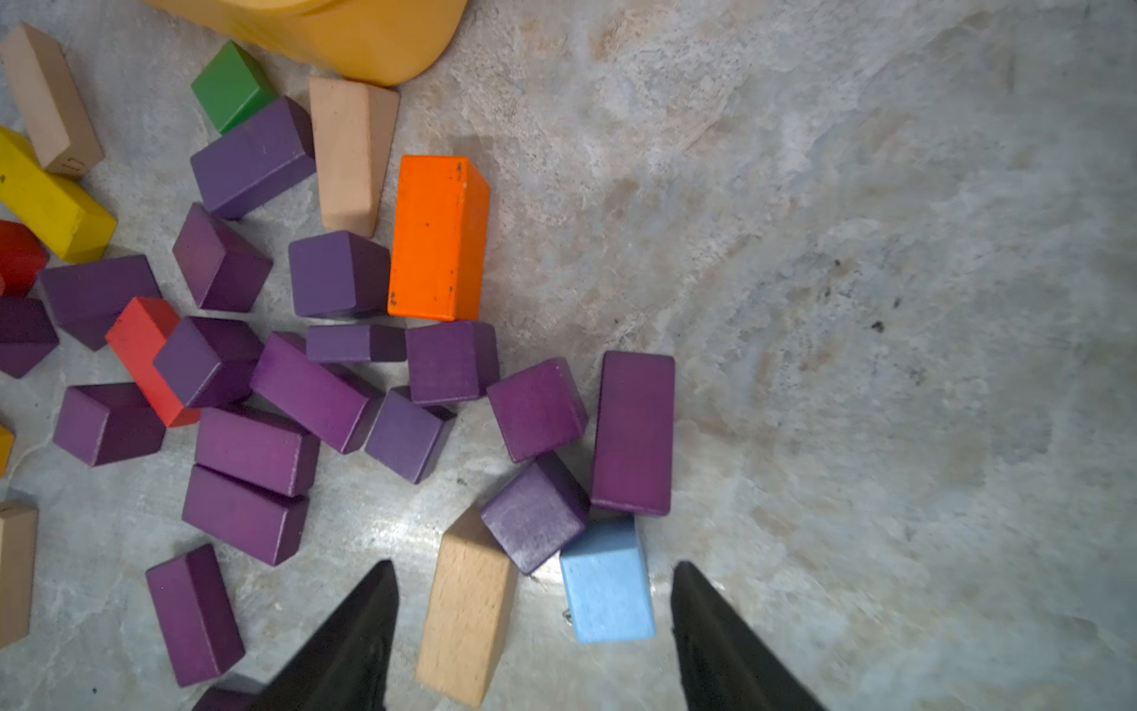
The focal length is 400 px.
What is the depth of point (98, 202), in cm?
23.2
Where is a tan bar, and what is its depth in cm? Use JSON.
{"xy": [468, 609], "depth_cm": 16.6}
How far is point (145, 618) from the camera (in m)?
0.23
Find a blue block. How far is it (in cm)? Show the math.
Location: (606, 585)
Edges: (564, 586), (648, 575)
Span in pixels = sqrt((648 - 564)^2 + (586 - 575)^2) = 85 px
Real span ≈ 3.3 cm
Depth = focal length * real span / span in pixels = 400 * 3.3 / 85 = 15.5 cm
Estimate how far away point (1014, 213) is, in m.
0.15
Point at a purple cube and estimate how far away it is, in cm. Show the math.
Location: (535, 514)
Edges: (513, 480), (564, 546)
Span in pixels = sqrt((564 - 513)^2 + (546 - 480)^2) = 83 px
Real span ≈ 3.1 cm
Depth = focal length * real span / span in pixels = 400 * 3.1 / 83 = 14.9 cm
